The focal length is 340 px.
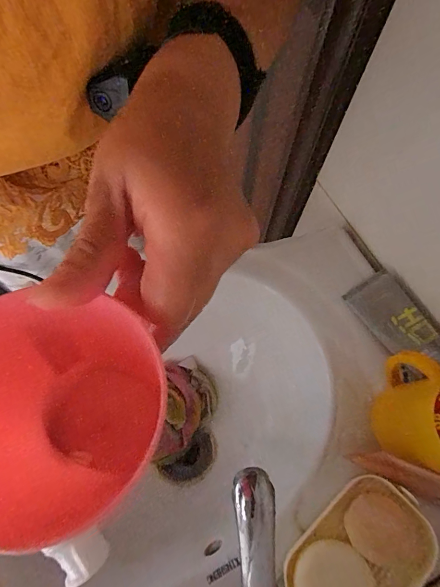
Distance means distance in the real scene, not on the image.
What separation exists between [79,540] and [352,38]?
43.9cm

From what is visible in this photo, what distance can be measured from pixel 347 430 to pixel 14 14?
0.391 m

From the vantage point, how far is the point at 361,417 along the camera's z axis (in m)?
0.351

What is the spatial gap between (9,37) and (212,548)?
40.9 centimetres

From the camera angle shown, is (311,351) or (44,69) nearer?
(44,69)

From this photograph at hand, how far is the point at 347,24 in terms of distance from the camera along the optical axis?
1.039 feet

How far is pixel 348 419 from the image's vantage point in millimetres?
352

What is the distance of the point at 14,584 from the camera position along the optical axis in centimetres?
30.0

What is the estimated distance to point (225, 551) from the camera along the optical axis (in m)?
0.327

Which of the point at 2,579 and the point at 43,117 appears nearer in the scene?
the point at 43,117

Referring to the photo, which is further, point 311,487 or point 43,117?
point 311,487

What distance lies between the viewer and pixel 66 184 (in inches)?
11.77

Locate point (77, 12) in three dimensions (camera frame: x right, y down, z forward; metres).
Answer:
(-0.068, -0.134, 0.164)

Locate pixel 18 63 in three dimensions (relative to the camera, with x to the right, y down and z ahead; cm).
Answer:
(-9.6, -11.0, 16.4)

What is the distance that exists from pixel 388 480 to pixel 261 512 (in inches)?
6.14

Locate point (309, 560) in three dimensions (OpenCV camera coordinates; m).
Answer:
(0.076, 0.227, 0.293)

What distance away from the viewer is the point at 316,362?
1.257 feet

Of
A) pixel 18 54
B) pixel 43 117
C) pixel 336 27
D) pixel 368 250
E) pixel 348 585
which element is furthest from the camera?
pixel 368 250

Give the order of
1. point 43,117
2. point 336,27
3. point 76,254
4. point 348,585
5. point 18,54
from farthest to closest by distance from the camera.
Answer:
point 336,27, point 348,585, point 43,117, point 18,54, point 76,254

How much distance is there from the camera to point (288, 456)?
359 mm

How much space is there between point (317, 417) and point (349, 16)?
38.5cm

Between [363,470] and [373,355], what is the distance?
115 millimetres

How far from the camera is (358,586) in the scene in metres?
0.282
